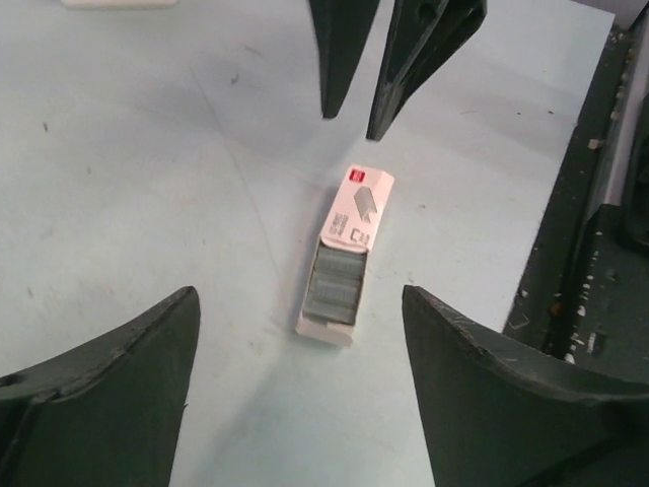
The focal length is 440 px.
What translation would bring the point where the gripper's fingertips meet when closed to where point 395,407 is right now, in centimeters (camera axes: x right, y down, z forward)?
(4.2, 5.9, 5.8)

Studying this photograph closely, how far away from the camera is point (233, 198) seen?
27.3 centimetres

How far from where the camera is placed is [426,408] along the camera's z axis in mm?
122

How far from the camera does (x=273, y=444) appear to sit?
0.624 ft

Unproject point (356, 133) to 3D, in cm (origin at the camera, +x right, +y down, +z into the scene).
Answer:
(2.3, -8.2, 32.5)

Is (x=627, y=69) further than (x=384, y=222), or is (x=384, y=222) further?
(x=627, y=69)

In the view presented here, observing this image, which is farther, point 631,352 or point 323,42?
point 631,352

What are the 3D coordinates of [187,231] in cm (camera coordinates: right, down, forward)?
(-8.1, -0.7, 25.3)

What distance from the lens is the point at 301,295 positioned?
0.777 feet

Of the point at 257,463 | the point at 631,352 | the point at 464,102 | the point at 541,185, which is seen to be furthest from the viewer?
the point at 464,102

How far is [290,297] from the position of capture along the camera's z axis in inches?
9.27

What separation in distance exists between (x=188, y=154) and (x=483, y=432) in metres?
0.260

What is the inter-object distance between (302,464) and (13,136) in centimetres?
27.8

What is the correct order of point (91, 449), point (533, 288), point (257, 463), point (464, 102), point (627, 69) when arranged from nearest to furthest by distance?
point (91, 449) → point (257, 463) → point (533, 288) → point (464, 102) → point (627, 69)

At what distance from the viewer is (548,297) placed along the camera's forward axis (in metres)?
0.277

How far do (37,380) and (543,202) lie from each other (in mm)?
310

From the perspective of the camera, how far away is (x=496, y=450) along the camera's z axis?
79 millimetres

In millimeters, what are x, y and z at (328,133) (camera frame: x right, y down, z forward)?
(2, -81, 321)

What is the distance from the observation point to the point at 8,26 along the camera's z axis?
0.359 metres

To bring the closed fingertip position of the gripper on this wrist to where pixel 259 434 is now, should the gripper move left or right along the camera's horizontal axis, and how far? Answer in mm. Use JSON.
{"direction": "left", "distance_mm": 21}

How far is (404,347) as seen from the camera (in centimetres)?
22.7

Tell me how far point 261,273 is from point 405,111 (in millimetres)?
189

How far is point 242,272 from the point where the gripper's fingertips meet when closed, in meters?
0.100

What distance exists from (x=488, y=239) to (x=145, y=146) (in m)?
0.234

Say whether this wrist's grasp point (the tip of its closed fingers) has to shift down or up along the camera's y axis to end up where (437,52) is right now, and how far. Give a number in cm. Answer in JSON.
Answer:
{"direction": "up", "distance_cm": 11.4}

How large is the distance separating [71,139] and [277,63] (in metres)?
0.176

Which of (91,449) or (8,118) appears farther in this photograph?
(8,118)
